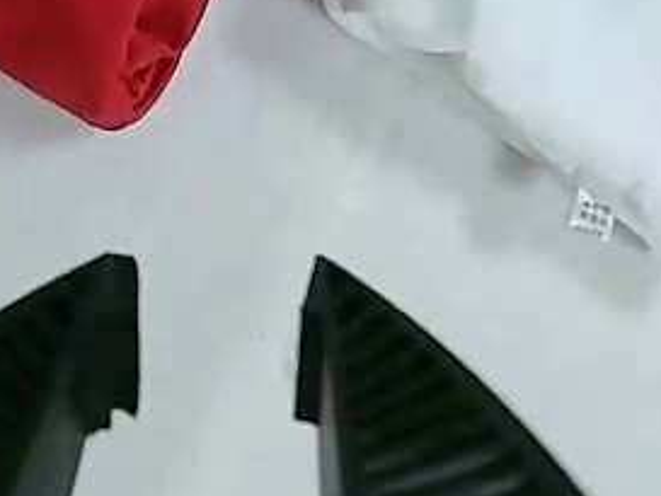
Find the depth of the surface at (637, 151). Reply in plain English.
=> That's 316 mm.
Which has the larger distance to the camera, the surface at (136, 71) or the surface at (364, 172)? Reply in plain English.
=> I'd go with the surface at (364, 172).
How far does the camera sit from the surface at (652, 344)? Reply in plain English.
=> 357 mm.
Looking at this photo, what's the depth of the surface at (352, 243)? Reply in plain English.
=> The depth is 316 mm.
